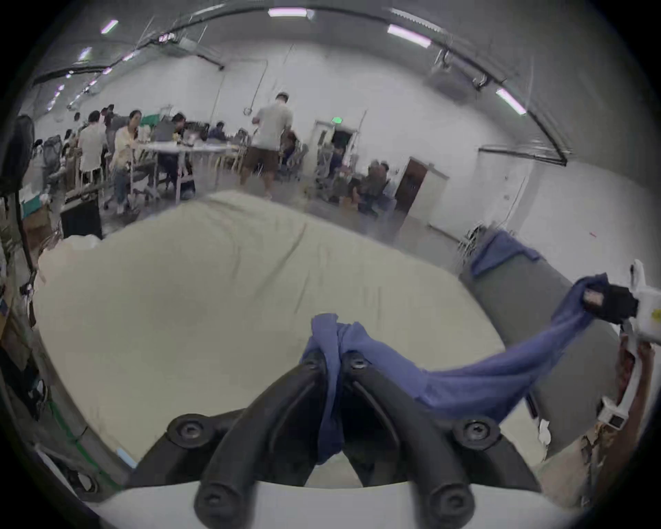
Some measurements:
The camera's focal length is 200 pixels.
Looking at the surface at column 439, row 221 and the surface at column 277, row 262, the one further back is the surface at column 439, row 221.
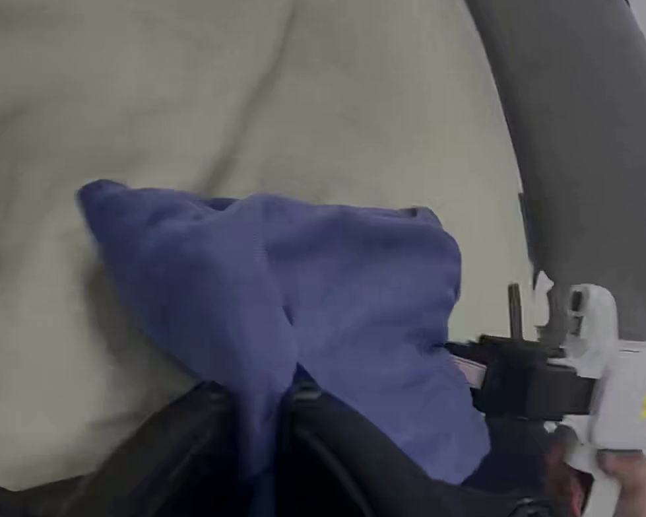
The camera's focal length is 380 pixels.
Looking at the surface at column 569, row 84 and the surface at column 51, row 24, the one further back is the surface at column 569, row 84.
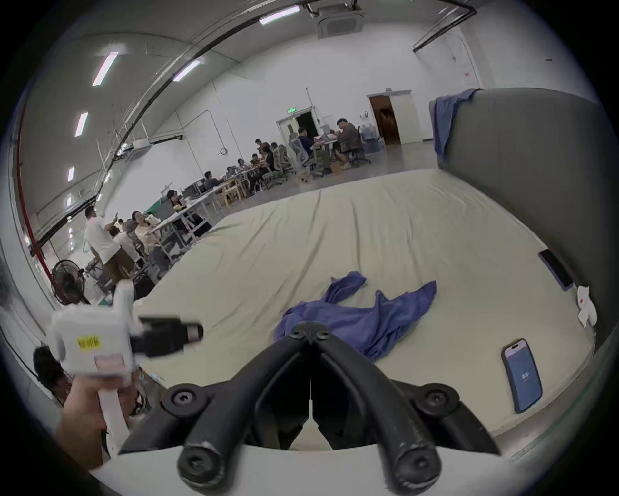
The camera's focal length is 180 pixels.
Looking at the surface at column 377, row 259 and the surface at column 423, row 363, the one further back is the surface at column 377, row 259.
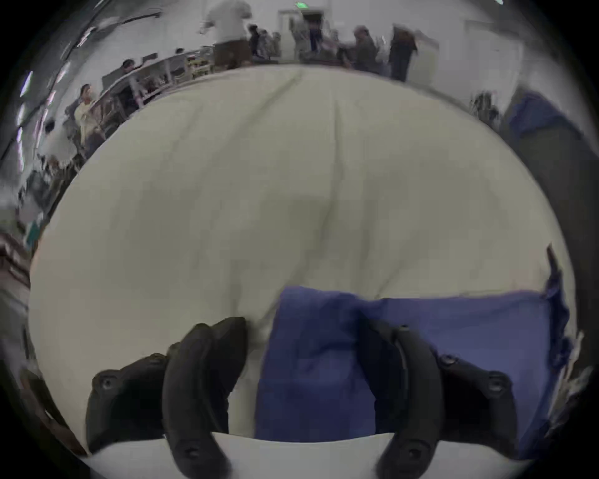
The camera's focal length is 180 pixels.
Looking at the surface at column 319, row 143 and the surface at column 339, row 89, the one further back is the surface at column 339, row 89.
